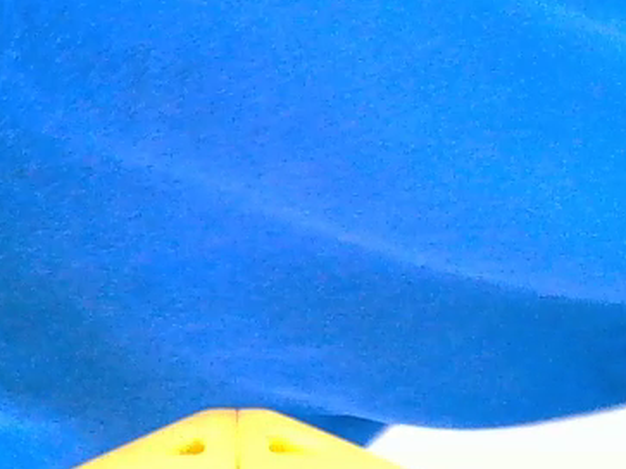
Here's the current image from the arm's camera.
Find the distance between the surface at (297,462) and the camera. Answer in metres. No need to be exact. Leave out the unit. 0.08
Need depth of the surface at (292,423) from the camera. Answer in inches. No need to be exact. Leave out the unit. 3
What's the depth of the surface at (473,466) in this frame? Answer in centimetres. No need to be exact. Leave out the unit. 20
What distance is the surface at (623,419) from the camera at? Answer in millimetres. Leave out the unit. 197
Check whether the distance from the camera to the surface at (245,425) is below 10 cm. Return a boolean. true
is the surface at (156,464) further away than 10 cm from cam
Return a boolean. false
